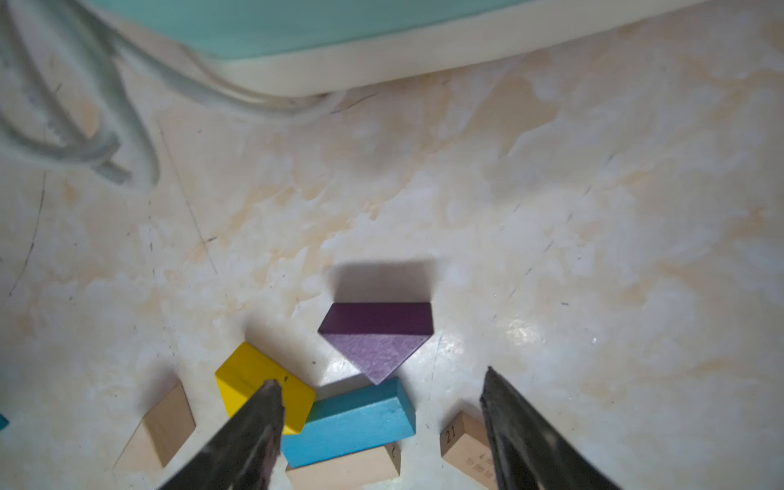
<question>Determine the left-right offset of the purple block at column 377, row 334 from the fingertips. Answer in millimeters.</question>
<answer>4 millimetres left</answer>
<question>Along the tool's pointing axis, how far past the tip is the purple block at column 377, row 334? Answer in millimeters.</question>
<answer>39 millimetres</answer>
